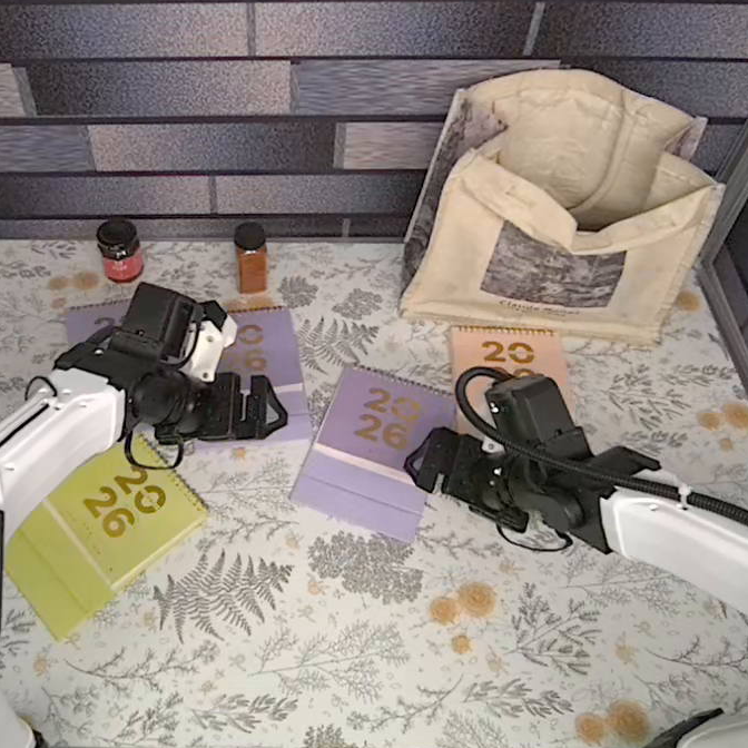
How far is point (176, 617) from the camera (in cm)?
88.0
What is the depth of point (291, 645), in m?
0.860
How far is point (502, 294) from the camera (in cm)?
106.7
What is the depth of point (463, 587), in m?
0.900
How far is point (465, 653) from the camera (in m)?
0.854
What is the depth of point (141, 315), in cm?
73.7
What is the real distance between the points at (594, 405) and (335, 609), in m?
0.440
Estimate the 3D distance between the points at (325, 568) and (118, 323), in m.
0.444
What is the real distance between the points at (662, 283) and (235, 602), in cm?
67.0
